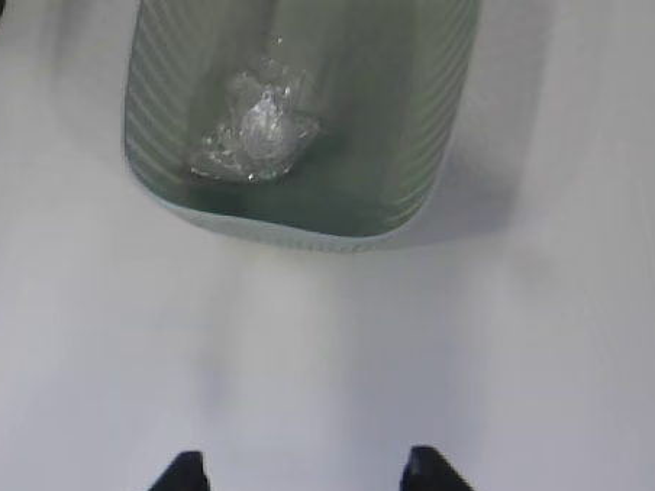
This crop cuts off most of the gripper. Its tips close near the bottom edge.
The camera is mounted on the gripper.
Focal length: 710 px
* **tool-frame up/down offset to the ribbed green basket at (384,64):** Up: 36 mm
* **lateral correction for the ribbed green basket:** Right
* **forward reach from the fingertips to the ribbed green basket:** 344 mm
